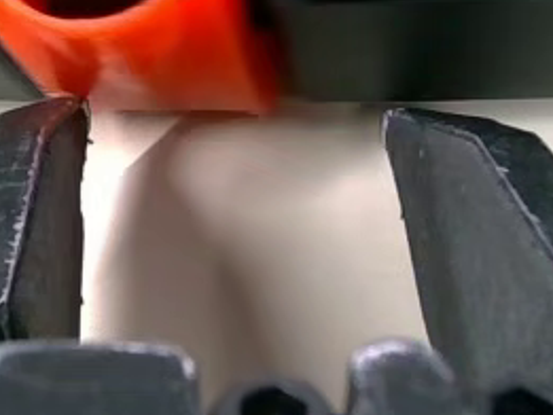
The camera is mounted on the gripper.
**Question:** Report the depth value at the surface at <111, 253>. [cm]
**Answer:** 11.0

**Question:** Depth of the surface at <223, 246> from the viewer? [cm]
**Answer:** 10.8

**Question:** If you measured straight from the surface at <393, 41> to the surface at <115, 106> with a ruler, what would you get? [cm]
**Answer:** 3.8

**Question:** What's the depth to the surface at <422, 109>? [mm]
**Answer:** 101

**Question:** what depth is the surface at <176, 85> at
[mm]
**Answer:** 97

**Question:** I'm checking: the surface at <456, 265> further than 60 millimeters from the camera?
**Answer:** yes

